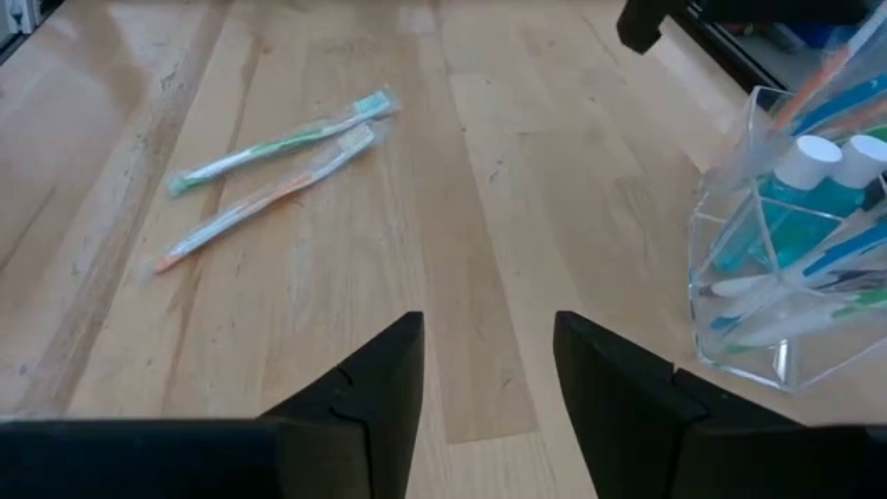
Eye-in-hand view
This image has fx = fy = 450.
Query: To line the hand up with the white cap at (814, 154), how far left or right, and how far up or down?
A: 17.7 centimeters to the left, then 2.3 centimeters down B: 17.7 centimeters to the right, then 2.3 centimeters up C: 17.7 centimeters to the left, then 2.3 centimeters up D: 17.7 centimeters to the right, then 2.3 centimeters down
Result: B
Query: The white cap at (814, 154) — how far ahead of the fingertips along the approach axis?
A: 28.5 centimeters B: 13.6 centimeters
Result: B
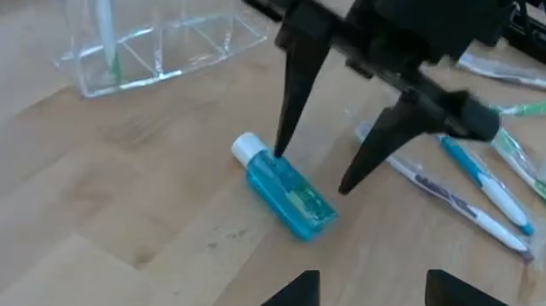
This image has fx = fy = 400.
Query: The toothbrush at (486, 180) — how far ahead of the fingertips along the approach axis?
A: 25.0 centimeters B: 48.6 centimeters
Result: A
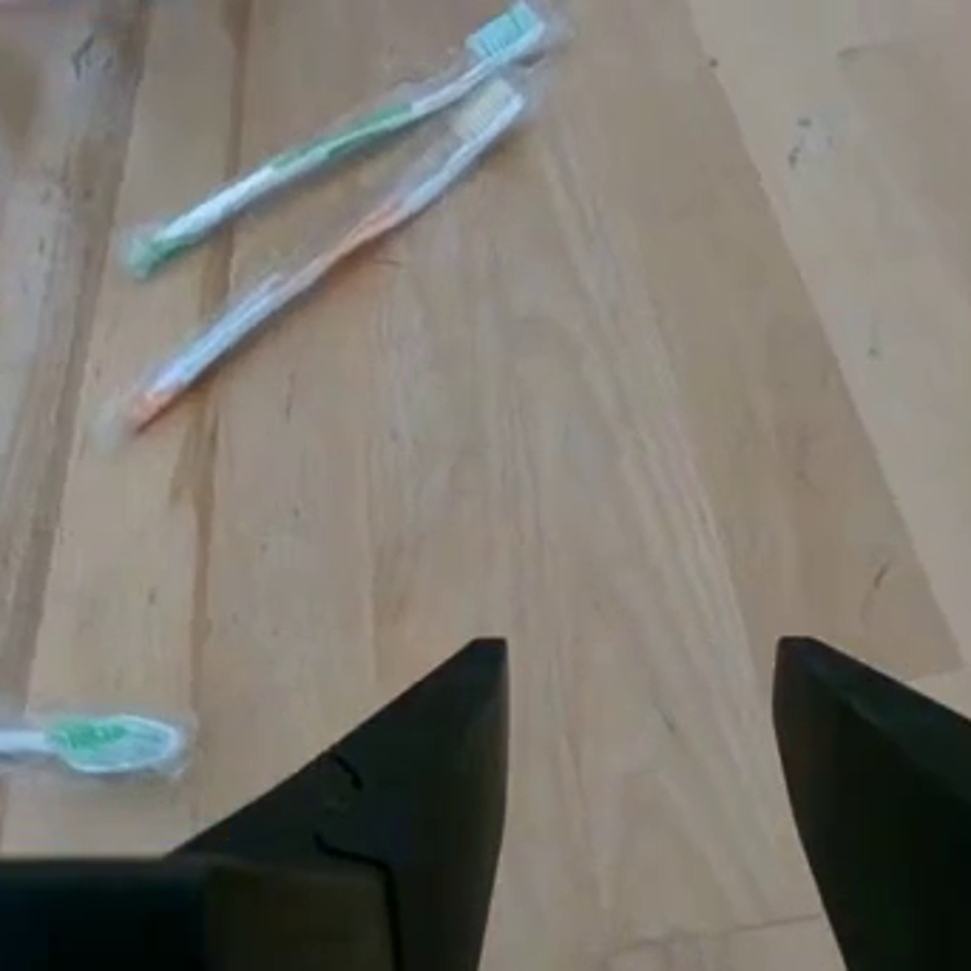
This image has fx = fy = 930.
Query: The toothbrush at (123, 742) — how far ahead of the fingertips along the approach axis?
A: 5.7 centimeters B: 14.0 centimeters C: 8.9 centimeters D: 21.8 centimeters
Result: C
